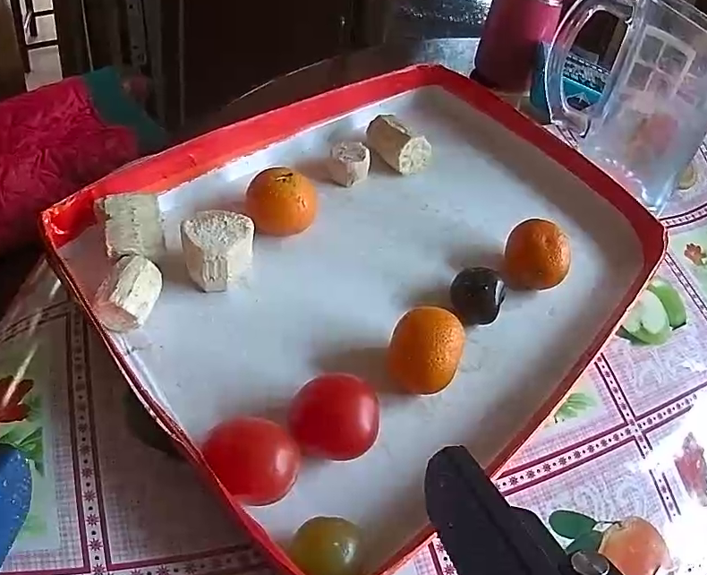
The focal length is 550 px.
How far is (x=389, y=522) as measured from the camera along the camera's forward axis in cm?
18.9

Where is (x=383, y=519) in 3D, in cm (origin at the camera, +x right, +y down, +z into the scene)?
(1.4, 8.3, 18.9)

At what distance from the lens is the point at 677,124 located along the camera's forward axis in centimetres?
30.0

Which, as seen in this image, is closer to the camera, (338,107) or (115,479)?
(115,479)

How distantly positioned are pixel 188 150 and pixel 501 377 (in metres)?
0.19

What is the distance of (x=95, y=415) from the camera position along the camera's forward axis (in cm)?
19.1

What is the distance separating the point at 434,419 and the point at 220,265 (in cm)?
10.9

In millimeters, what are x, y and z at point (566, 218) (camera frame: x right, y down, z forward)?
(138, -43, 331)

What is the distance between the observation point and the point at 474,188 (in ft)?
1.08

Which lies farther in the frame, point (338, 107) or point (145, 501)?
point (338, 107)

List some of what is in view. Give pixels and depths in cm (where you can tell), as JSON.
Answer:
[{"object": "dark plum", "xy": [477, 294], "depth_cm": 24.9}, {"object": "maroon flask", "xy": [520, 14], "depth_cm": 46.4}, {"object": "clear plastic jug", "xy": [650, 95]}, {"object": "greenish tomato", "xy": [329, 553], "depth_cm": 15.7}, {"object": "red-rimmed tray", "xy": [345, 292], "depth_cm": 25.6}]

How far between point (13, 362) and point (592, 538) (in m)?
0.26

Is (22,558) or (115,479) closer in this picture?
(22,558)

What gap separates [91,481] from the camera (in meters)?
0.17

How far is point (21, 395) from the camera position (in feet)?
0.62

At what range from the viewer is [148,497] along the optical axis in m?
0.18

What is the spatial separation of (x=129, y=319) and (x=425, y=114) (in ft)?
0.84

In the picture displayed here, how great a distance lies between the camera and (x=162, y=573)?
0.16m
